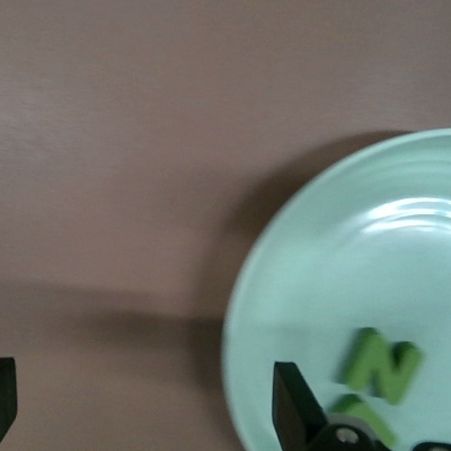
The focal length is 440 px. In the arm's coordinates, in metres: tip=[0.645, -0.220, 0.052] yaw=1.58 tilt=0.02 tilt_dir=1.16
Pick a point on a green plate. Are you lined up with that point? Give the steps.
Green plate: pixel (403, 245)
Spot straight below the gripper: (150, 329)
Gap right in the image: about 0.122 m
Gap up in the image: about 0.042 m
Image right, in the arm's axes = (cos(yaw), sin(yaw)) = (cos(1.58), sin(1.58)) = (-0.009, 1.000)
Image up, in the arm's axes = (-sin(yaw), cos(yaw)) = (-1.000, -0.009)
Move = gap right * image right + gap up * image up = 0.122 * (-0.009, 1.000) + 0.042 * (-1.000, -0.009) = (-0.043, 0.122) m
New position = tip + move = (0.645, -0.220) + (-0.043, 0.122) = (0.602, -0.098) m
Distance to move = sqrt((-0.043)^2 + 0.122^2) = 0.129 m
Lined up (within 0.02 m)? 0.129 >= 0.02, so no
